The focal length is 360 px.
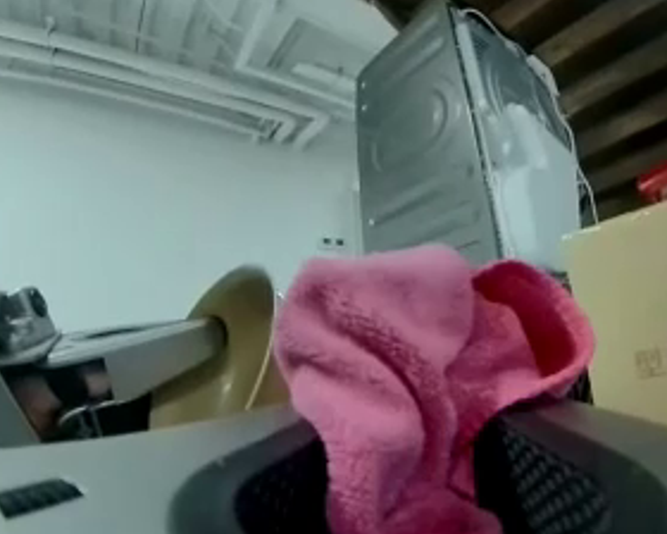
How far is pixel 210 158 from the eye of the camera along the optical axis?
2411mm

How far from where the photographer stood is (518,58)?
89.0 cm

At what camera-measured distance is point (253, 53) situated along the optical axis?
6.017 feet

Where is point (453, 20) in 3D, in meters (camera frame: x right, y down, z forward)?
(0.295, -0.654, 0.776)

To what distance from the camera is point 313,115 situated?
2303 millimetres

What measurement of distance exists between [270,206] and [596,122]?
2134 millimetres

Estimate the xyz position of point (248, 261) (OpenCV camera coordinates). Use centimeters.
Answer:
(-54.9, -3.3, 239.5)

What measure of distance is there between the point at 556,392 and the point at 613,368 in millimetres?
258

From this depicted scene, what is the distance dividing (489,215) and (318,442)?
67.8 centimetres

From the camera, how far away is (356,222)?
282.3 centimetres

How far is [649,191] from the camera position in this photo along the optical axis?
0.441m

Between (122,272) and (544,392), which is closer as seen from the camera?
(544,392)

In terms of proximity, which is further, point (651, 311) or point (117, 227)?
point (117, 227)

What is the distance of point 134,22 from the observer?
1.860 meters

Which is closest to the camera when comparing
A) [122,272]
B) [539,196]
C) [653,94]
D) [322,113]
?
[539,196]

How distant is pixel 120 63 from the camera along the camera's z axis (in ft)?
6.076

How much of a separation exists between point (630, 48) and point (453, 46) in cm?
116.8

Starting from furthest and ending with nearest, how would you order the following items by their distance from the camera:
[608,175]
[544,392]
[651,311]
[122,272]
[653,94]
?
[122,272]
[608,175]
[653,94]
[651,311]
[544,392]

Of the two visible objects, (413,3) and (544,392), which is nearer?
(544,392)

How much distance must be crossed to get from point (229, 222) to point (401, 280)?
94.98 inches

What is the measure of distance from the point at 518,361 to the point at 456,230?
693 millimetres

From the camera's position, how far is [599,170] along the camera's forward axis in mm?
1633

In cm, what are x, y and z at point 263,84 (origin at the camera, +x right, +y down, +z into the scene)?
(-49.8, -115.7, 218.9)
